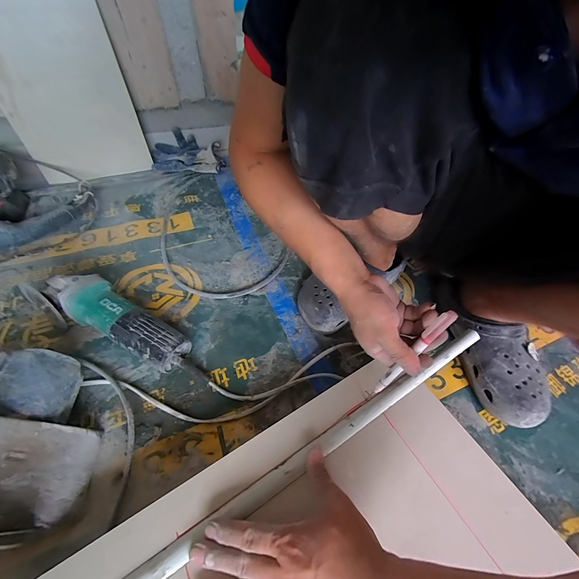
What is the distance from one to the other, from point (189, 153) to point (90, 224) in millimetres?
329

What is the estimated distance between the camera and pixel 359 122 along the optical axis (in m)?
0.156

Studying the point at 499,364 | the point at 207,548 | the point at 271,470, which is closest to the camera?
the point at 207,548

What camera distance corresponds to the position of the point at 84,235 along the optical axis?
58.3cm

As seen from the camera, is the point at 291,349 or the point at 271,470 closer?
the point at 271,470

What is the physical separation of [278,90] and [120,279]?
1.469 ft

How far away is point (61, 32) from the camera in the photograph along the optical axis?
58.7 cm

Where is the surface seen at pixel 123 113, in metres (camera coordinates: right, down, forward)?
(-0.576, -0.610, 0.919)

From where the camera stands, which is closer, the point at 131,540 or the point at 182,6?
the point at 131,540

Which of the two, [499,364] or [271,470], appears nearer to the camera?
[271,470]

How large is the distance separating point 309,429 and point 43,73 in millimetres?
971

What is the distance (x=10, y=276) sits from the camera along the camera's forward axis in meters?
0.504

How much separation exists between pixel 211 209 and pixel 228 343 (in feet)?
1.251

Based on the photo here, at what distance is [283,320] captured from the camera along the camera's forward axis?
0.491m

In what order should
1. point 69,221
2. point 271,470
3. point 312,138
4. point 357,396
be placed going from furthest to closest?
point 69,221
point 357,396
point 271,470
point 312,138

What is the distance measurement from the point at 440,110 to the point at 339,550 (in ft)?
1.123

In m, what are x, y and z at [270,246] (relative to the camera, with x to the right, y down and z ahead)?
(-0.045, -0.098, 0.613)

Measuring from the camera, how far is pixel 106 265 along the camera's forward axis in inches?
21.12

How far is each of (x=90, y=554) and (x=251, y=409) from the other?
20.9cm

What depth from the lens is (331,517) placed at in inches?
9.86

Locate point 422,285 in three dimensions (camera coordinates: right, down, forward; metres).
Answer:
(0.292, -0.008, 0.581)

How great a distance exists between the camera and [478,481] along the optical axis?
0.312m

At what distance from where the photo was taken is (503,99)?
155mm
